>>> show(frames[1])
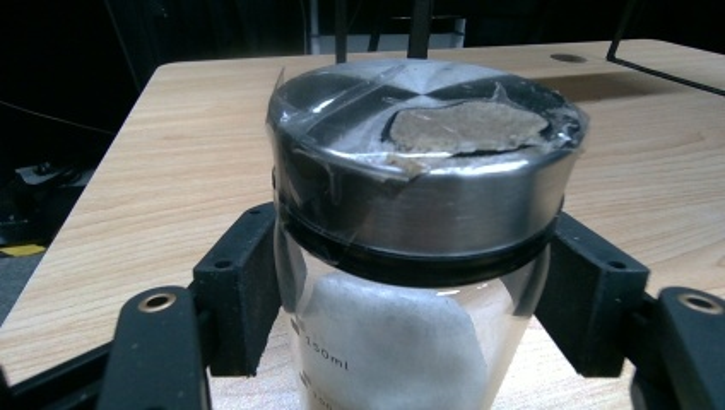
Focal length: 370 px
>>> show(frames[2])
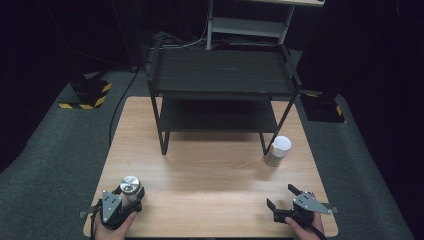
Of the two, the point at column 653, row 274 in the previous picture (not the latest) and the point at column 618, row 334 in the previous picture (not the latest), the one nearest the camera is the point at column 618, row 334 in the previous picture (not the latest).
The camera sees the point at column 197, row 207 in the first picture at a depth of 20.3 cm.
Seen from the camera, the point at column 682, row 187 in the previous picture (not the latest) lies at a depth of 24.3 cm.
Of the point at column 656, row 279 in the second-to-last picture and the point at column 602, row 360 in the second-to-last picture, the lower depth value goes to the point at column 602, row 360 in the second-to-last picture.
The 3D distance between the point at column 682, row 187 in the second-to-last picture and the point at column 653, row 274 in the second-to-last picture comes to 10.9 cm.
